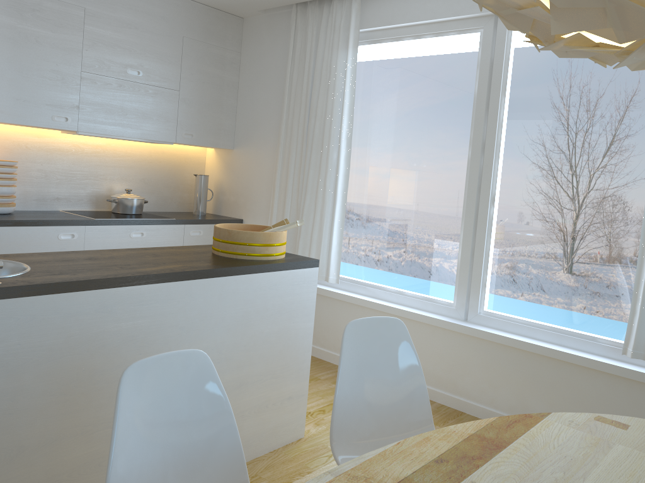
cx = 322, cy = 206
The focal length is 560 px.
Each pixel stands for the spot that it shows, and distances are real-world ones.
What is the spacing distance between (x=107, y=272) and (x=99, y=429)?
58 centimetres

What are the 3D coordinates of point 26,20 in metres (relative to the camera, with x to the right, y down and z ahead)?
(-1.90, -1.19, 3.57)

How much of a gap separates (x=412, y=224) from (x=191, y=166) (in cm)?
226

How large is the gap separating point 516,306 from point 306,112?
2061mm

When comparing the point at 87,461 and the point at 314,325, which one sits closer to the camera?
the point at 87,461

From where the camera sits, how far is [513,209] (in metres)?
3.37

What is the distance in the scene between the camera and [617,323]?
2.99 meters

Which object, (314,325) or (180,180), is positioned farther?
(180,180)

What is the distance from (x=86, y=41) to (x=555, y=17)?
3.78 metres

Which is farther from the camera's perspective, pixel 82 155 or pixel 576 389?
pixel 82 155

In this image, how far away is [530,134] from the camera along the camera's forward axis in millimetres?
3310

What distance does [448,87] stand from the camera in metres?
3.67

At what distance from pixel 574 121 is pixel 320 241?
74.2 inches

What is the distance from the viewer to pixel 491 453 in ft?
4.60

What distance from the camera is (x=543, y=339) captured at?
126 inches

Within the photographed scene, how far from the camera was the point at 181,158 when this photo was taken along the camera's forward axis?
5.01 m

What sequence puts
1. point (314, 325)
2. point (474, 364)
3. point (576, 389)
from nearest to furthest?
point (576, 389) < point (474, 364) < point (314, 325)

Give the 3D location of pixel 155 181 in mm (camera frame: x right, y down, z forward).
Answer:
(-1449, -216, 4830)

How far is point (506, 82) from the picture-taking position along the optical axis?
3392 mm

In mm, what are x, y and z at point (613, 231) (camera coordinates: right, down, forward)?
(1568, 134, 3006)

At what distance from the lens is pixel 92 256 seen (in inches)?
95.8

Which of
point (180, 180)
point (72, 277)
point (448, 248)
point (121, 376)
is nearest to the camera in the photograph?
point (121, 376)

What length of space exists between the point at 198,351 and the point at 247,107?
358 cm
